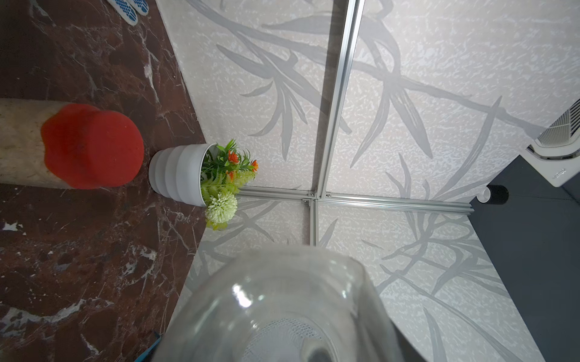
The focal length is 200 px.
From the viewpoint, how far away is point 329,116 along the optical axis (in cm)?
53.1

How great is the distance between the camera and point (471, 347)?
1.711 ft

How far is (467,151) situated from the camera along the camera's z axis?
606mm

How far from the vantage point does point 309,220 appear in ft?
2.379

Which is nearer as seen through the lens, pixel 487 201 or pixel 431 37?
pixel 431 37

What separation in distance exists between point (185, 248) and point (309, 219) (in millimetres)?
412

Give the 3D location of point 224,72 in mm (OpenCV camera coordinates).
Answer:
(-163, -254, 513)

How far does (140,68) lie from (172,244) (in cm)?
36.0

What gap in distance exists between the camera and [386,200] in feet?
2.540

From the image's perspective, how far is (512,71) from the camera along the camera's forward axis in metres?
0.448

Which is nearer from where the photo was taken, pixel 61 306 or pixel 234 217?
pixel 61 306

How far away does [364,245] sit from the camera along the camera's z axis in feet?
2.273

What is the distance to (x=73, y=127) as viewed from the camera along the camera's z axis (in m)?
0.158

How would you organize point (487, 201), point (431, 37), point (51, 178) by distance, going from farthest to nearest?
point (487, 201) > point (431, 37) > point (51, 178)

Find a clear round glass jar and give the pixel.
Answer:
[282,301]

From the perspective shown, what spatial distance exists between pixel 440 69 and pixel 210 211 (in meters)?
0.581

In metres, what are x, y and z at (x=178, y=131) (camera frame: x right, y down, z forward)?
(-0.266, -0.110, 0.492)

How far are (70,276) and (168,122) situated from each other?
0.299m

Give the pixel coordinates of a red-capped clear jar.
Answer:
[91,146]
